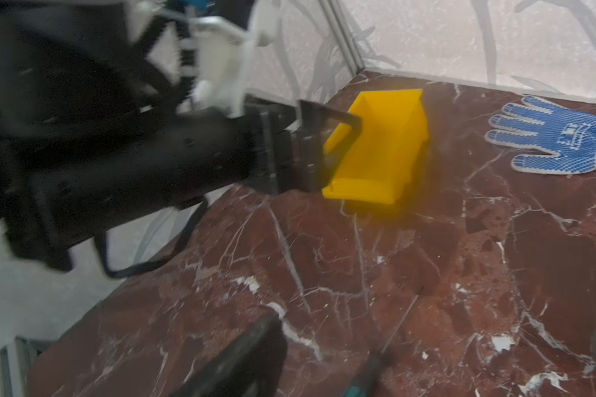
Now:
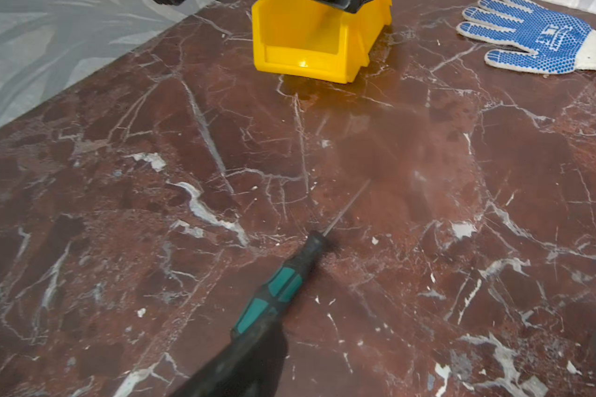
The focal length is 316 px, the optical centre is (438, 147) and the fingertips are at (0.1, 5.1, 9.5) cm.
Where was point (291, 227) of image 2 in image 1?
[356, 343]
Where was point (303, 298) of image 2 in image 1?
out of view
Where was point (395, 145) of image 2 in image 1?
[438, 257]
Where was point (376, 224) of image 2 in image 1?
[425, 338]
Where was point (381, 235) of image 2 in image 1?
[430, 349]
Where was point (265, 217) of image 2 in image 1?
[335, 334]
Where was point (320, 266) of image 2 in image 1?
[380, 382]
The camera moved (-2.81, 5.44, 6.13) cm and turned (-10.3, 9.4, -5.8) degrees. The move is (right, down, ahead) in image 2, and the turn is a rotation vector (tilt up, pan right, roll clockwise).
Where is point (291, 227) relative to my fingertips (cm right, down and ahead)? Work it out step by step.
Match in image 1: (356, 343)
Lens distortion: small, but non-square pixels can throw off triangulation
Depth ≈ 28.7 cm
Right of the camera ≈ -13.3 cm
Down from the camera ≈ 6.8 cm
Offset = (right, down, depth) - fingertips = (-13.3, 6.8, 28.7) - (0.1, 5.1, 9.5) = (-13.4, 1.7, 19.2) cm
Would the fingertips close on that exact spot? no
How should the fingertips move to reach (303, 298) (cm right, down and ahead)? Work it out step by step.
Match in image 1: out of view, so can't triangulate
Depth ≈ 25.1 cm
Right of the camera ≈ -10.7 cm
Down from the camera ≈ 11.2 cm
Offset = (right, down, depth) - fingertips = (-10.7, 11.2, 25.1) - (0.1, 5.1, 9.5) = (-10.8, 6.1, 15.6) cm
Would the fingertips close on that exact spot? no
